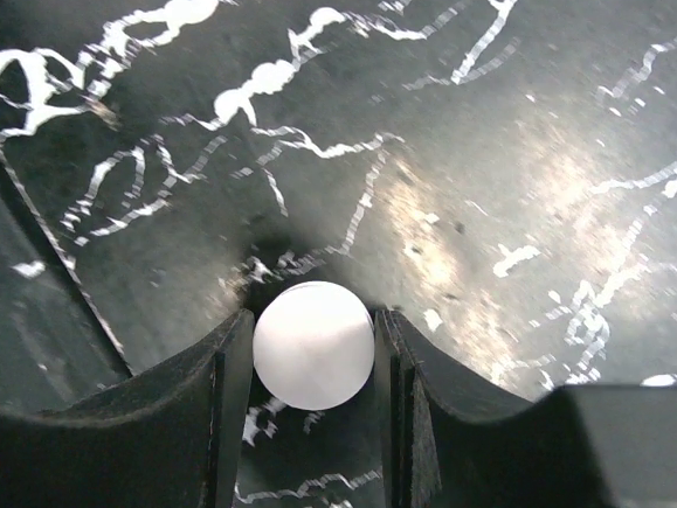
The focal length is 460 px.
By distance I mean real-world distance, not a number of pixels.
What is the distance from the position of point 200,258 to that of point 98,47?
76 mm

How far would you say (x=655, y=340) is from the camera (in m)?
0.16

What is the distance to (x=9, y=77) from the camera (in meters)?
0.15

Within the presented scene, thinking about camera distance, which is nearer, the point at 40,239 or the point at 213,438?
the point at 213,438

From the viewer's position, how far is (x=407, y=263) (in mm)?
155

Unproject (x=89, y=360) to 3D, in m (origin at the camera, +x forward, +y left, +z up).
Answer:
(0.156, 0.085, -0.036)

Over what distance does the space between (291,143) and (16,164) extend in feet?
0.30

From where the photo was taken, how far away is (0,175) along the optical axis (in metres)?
0.15

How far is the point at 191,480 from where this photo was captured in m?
0.08

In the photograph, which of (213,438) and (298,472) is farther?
(298,472)

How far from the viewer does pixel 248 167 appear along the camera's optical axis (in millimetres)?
153

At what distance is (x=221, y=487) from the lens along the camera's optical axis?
10.3cm

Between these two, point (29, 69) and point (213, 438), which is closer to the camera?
point (213, 438)

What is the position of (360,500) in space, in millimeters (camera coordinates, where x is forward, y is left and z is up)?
(156, -8, -86)

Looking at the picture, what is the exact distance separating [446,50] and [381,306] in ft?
0.29

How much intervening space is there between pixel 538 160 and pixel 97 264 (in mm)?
152

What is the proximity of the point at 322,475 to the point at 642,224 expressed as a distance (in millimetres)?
141

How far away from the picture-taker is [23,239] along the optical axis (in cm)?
15.4

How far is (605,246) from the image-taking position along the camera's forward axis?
157 millimetres

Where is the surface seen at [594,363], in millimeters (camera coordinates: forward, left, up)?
(158, -89, -38)

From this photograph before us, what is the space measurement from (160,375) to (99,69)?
113mm
